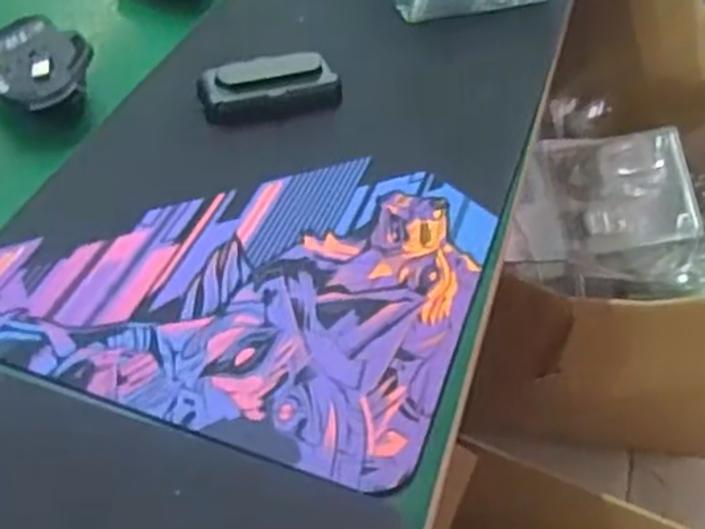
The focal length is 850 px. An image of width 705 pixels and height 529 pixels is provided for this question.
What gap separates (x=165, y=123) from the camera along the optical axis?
61.6cm

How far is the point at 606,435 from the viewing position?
4.112 ft

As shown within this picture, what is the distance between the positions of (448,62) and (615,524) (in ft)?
1.528

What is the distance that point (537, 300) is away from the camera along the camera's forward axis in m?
0.924

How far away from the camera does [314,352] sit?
0.510 metres

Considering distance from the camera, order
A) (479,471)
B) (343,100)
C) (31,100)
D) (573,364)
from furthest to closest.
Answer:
(573,364), (479,471), (343,100), (31,100)

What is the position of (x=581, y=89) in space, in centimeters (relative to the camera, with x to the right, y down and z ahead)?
(32.9, -25.3, 118.6)

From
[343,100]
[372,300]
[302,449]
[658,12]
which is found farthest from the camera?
[658,12]

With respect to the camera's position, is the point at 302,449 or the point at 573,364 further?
the point at 573,364

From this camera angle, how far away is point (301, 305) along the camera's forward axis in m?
0.532

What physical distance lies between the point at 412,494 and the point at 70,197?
299 mm

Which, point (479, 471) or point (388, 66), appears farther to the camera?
point (479, 471)

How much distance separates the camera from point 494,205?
595 mm

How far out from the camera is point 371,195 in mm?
597

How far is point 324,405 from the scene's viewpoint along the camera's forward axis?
1.600 feet

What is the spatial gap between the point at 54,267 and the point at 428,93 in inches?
12.74

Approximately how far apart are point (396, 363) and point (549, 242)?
1.878 ft

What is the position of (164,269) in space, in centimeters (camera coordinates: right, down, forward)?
(-11.8, 0.2, 54.1)

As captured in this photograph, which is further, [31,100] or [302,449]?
[31,100]

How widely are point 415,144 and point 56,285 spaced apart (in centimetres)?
27.6

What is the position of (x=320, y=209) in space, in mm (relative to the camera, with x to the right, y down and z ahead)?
(-22, -39, 586)

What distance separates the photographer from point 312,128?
645 millimetres

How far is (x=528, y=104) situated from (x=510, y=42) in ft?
0.328
